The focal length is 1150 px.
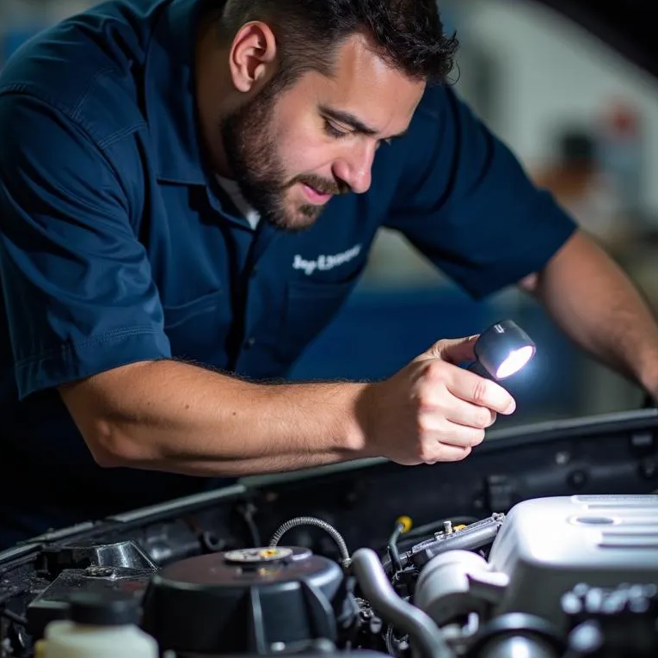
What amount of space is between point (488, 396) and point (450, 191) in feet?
2.67

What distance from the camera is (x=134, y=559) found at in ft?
4.79

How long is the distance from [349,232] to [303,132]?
1.27 feet

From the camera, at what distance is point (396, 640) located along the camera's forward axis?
4.00 ft

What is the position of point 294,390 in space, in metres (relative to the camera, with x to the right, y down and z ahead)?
(-0.04, 0.08, 1.45)

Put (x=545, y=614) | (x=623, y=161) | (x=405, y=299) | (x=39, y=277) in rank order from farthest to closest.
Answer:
(x=623, y=161), (x=405, y=299), (x=39, y=277), (x=545, y=614)

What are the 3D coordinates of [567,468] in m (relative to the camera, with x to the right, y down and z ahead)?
(0.34, 0.20, 1.65)

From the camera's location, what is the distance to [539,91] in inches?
396

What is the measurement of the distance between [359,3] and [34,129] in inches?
18.7

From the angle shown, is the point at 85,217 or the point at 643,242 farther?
the point at 643,242

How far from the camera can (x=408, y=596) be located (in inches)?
51.6

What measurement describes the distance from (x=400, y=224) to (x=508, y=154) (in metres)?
0.24

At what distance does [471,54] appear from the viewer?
9.29 metres

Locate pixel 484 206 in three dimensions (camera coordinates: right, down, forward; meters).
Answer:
(0.29, -0.23, 2.11)

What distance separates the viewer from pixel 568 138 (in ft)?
25.2

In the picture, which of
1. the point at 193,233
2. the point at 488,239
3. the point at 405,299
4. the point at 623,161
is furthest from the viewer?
the point at 623,161

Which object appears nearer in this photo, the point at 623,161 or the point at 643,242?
the point at 643,242

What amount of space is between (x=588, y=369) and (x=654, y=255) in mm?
822

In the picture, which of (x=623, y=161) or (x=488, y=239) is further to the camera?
(x=623, y=161)

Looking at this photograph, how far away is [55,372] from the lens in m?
1.50

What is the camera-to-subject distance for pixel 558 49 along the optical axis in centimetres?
1009

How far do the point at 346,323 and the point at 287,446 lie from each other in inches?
192

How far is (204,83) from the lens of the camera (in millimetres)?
1792
